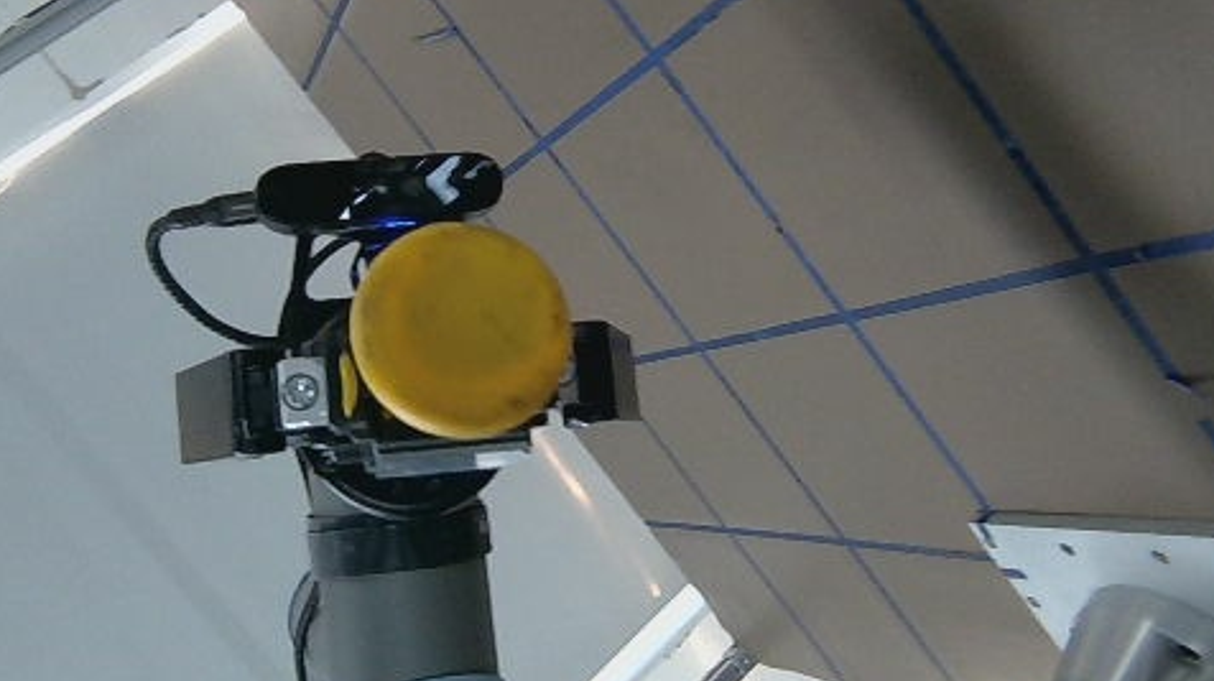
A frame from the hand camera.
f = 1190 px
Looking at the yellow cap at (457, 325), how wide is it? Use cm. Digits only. 6
